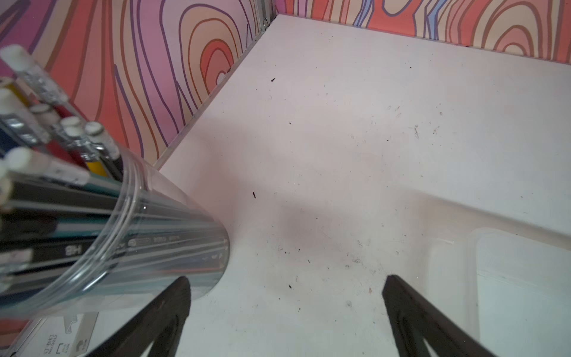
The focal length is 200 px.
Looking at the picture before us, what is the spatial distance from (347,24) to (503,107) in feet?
1.015

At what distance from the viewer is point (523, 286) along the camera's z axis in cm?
18.6

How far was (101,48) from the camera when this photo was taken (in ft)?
0.699

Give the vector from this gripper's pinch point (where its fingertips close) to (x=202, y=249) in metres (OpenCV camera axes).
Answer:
(-0.069, 0.007, 0.070)

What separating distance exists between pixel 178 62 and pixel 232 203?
0.224 meters

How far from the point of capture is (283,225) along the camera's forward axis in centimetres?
22.7

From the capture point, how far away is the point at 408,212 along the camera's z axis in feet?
0.734

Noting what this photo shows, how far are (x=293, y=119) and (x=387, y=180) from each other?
15.0cm

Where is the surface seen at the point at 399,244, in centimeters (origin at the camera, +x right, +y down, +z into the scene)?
(11.8, 6.7, 21.0)

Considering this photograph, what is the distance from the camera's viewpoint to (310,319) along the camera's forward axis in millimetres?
186

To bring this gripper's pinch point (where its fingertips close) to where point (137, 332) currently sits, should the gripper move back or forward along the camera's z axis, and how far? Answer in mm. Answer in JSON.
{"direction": "back", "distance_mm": 32}

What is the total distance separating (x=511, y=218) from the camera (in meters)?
0.213

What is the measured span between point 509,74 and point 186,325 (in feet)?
1.750

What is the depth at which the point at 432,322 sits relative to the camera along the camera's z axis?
67 millimetres

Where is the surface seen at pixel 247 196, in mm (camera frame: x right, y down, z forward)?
(-48, 23, 246)

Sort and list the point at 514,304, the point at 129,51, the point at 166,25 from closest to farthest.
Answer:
the point at 514,304 → the point at 129,51 → the point at 166,25

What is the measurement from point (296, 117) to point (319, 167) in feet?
0.286

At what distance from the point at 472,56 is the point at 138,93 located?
51.5cm

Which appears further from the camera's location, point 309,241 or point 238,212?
point 238,212

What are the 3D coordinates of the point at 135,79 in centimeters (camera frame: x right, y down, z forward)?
(-19.2, -11.5, 25.3)

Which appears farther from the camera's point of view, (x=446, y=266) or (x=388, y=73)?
(x=388, y=73)

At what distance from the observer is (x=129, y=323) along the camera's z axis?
6.6 cm

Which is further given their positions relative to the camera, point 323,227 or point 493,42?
point 493,42

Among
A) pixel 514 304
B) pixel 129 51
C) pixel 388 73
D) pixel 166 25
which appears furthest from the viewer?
pixel 388 73

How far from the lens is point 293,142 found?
0.277 m

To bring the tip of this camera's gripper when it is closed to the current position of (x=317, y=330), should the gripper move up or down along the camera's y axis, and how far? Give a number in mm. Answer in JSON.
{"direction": "down", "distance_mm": 81}

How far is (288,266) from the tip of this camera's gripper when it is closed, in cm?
11.8
